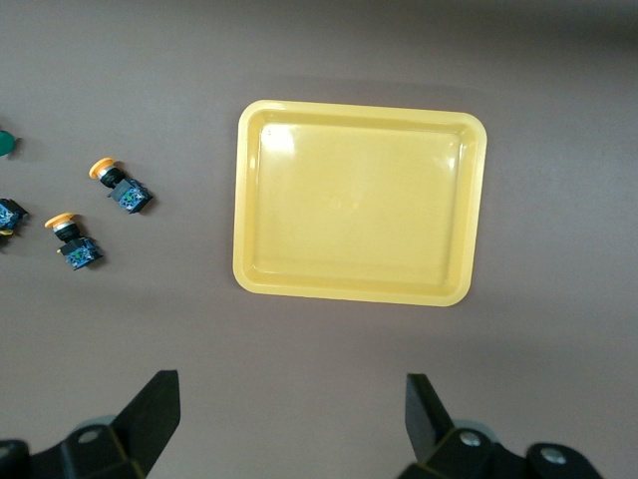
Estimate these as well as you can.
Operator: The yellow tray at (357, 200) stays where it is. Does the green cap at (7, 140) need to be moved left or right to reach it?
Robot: right
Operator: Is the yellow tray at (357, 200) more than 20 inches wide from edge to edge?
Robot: no
